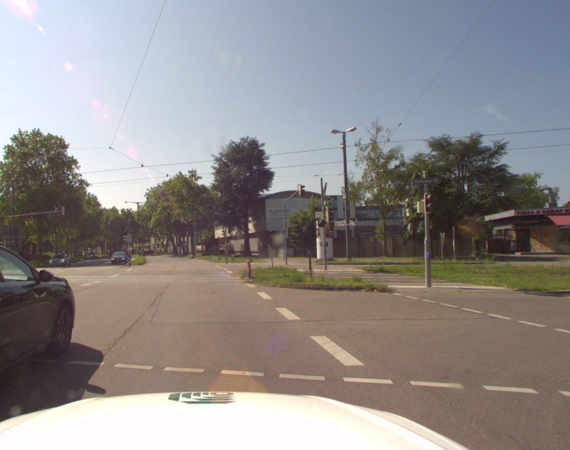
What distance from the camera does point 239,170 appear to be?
58770 millimetres

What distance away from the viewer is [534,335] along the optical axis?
747 centimetres

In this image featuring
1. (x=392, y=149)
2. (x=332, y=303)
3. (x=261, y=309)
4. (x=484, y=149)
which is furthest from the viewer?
(x=484, y=149)

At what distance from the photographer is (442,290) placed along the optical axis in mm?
12960

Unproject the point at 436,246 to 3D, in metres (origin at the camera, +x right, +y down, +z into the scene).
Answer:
(14.23, 2.14, 43.64)

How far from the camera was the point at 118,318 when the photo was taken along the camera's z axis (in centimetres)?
787

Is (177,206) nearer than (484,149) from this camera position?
Yes

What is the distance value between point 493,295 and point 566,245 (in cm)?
3253

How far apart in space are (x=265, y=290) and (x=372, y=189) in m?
32.2

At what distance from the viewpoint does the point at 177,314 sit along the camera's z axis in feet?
28.5

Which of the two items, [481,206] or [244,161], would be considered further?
[481,206]

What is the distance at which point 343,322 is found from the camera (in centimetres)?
802

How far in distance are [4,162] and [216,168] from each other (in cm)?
3040

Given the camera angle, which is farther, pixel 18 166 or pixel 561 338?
pixel 18 166

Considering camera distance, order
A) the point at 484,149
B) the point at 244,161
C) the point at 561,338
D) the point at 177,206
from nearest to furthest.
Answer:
the point at 561,338, the point at 177,206, the point at 244,161, the point at 484,149

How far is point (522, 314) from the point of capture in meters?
9.48

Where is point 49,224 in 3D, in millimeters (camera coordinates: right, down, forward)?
(-33100, -208, 50789)

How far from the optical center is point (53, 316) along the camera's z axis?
4790mm

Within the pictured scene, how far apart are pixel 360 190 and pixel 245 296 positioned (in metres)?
32.7

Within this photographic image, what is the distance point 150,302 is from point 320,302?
14.5 feet

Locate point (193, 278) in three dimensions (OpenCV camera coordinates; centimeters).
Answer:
(-457, 260, 1917)

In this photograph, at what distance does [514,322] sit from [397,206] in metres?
33.1

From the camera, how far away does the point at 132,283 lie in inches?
649
